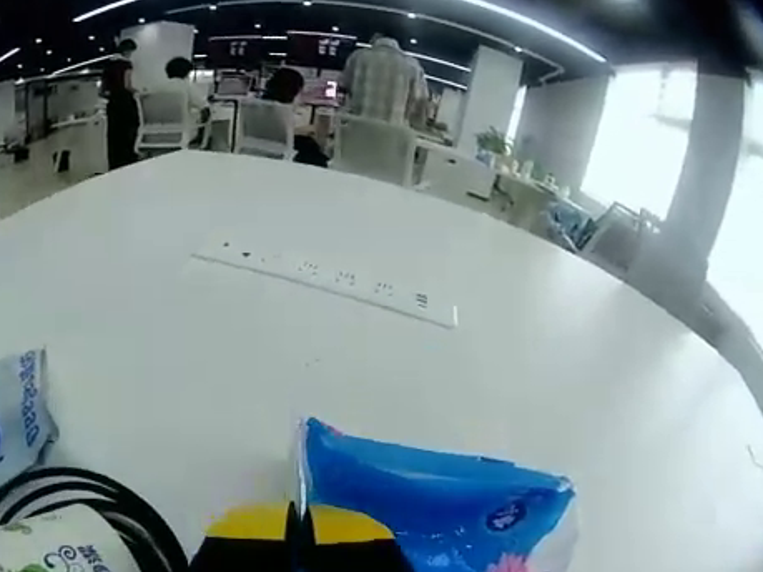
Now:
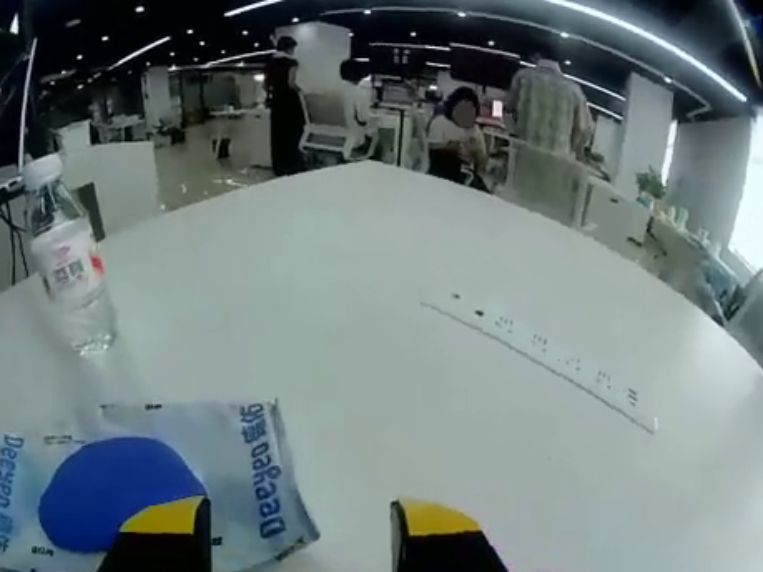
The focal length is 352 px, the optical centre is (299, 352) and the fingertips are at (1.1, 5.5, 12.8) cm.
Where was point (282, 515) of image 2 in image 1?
[37, 423]
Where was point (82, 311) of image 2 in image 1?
out of view
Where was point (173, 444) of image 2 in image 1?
out of view
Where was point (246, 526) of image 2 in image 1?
[18, 439]
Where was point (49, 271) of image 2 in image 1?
out of view
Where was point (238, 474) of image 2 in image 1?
[14, 402]
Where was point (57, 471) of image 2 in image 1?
out of view
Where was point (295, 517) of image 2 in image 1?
[44, 422]
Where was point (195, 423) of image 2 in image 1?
out of view
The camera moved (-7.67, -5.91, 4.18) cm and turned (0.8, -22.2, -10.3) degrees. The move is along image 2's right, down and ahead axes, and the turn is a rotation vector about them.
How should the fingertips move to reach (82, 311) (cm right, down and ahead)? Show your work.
Match in image 1: out of view, so can't triangulate
Depth ≈ 25.2 cm
Right of the camera ≈ -18.2 cm
Down from the camera ≈ -3.4 cm
Offset = (right, down, depth) − fingertips = (-18.2, -3.4, 25.2) − (1.1, 5.5, 12.8) = (-19.3, -8.9, 12.4) cm
Between the fingers? no
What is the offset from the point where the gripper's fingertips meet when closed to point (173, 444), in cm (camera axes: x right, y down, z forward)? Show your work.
Match in image 1: out of view, so can't triangulate
Depth ≈ 20.3 cm
Right of the camera ≈ -7.8 cm
Down from the camera ≈ 5.7 cm
Offset = (right, down, depth) − fingertips = (-7.8, 5.7, 20.3) − (1.1, 5.5, 12.8) = (-8.9, 0.2, 7.5) cm
Between the fingers? no
